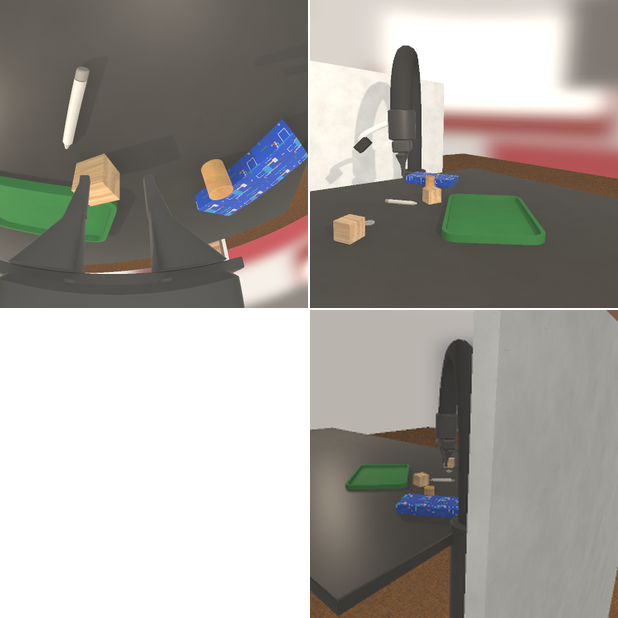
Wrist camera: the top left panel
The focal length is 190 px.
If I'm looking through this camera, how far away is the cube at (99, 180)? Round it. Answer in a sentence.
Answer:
The range from the camera to the cube at (99, 180) is 0.17 m.
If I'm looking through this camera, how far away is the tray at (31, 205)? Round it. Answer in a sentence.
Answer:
The range from the camera to the tray at (31, 205) is 0.25 m.
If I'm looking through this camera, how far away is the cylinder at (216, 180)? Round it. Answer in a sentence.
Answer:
The range from the camera to the cylinder at (216, 180) is 0.20 m.
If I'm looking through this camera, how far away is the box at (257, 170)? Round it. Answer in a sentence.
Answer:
The range from the camera to the box at (257, 170) is 0.21 m.
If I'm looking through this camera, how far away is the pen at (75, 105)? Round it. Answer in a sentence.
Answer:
The range from the camera to the pen at (75, 105) is 0.13 m.
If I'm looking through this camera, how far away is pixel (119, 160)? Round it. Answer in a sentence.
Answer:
The range from the camera to pixel (119, 160) is 0.20 m.
